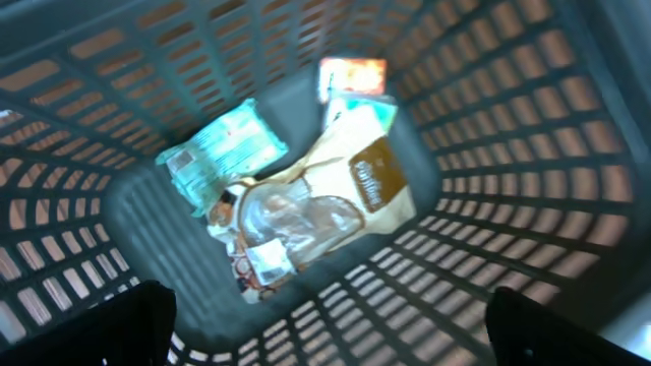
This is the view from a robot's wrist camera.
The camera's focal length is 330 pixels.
[INFO] tool tip to the basket located at 519,138: 26.8 cm.
